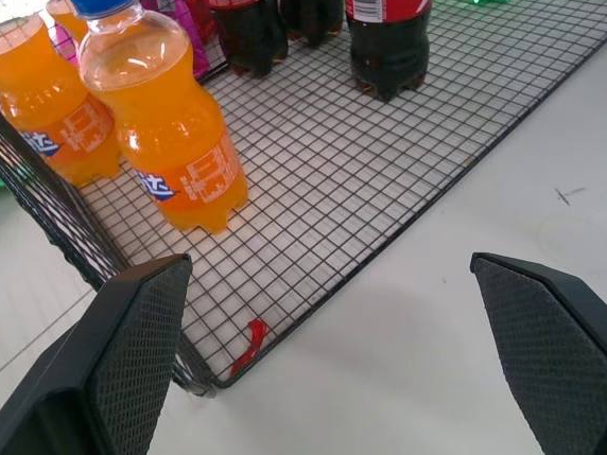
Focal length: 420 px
> I'm trying to tell which is farther from the camera, point (446, 225) or point (526, 385).
point (446, 225)
> For this image, determine the depth of point (606, 44). I need it in millimeters. Roughly is fine. Just the number.
325
> I'd like the distance from the camera to point (151, 210). I need it in millimeters. Roughly is fine. Just the number.
306
> How far from the camera would you say point (531, 382) is? I need it in millimeters. Roughly is fine. Just the number.
82
> Estimate the distance from the camera to point (188, 159). I need it in millimeters. Roughly is fine. Just the number.
231
